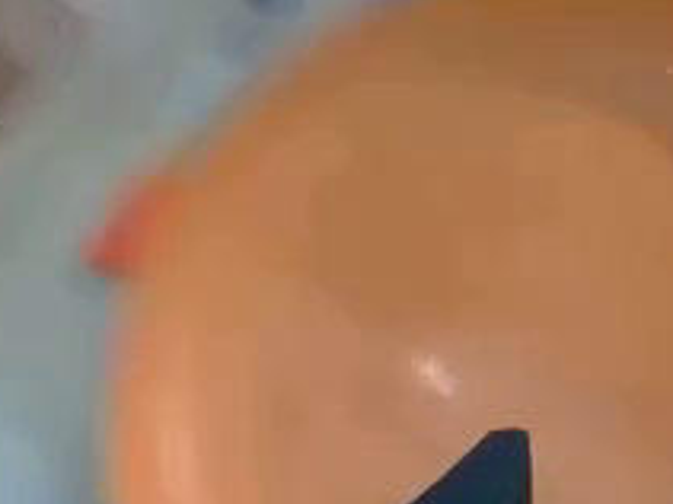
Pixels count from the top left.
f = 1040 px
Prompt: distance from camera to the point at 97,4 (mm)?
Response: 480 millimeters

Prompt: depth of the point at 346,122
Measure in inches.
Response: 14.2 inches

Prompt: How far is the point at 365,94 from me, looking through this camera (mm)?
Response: 360 millimeters

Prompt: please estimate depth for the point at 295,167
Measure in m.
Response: 0.365 meters

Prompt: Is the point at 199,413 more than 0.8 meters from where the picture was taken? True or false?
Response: False

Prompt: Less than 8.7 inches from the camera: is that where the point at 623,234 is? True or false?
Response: False

